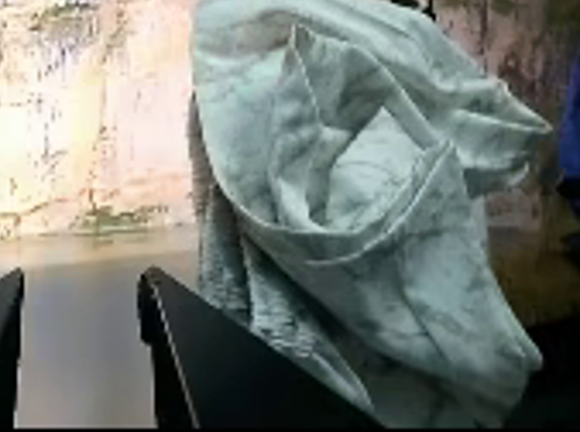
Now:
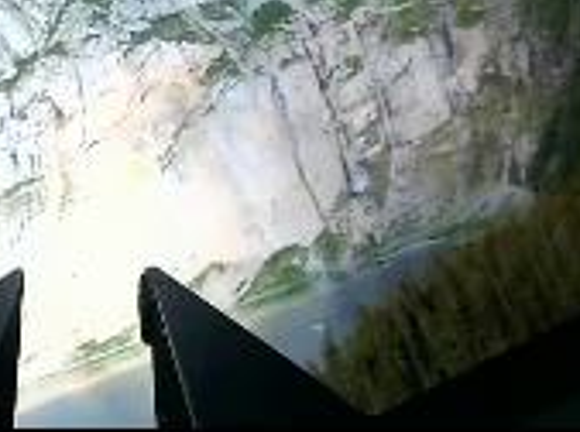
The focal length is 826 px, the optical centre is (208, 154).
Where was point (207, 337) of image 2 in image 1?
on the gripper
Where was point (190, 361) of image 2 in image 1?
on the gripper
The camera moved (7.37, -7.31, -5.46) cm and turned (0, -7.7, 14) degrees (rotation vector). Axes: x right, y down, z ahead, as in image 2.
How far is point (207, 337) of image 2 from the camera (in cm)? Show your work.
Match in image 1: it moves with the camera, so can't triangulate
Depth by eye ≈ 12.7 cm
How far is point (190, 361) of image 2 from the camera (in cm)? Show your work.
Match in image 1: it moves with the camera, so can't triangulate
Depth by eye ≈ 12.2 cm
